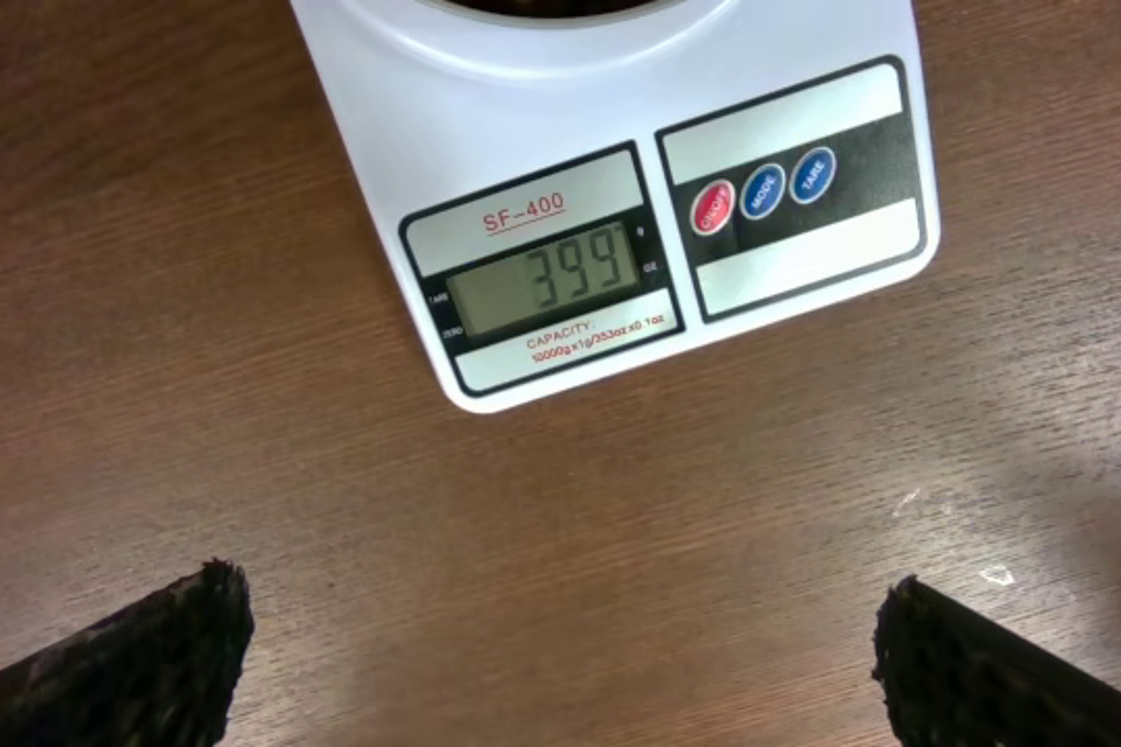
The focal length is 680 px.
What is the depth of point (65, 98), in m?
0.194
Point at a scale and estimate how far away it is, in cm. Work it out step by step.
Pixel: (646, 169)
Edges: (368, 206), (937, 206)
Apparent span = 937 − 368 = 569 px
Physical span ≈ 15.9 cm
Depth = focal length × physical span / apparent span = 680 × 15.9 / 569 = 19.0 cm
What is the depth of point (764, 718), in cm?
24.5
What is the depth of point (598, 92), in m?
0.176
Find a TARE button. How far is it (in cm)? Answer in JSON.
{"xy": [711, 210], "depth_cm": 18.7}
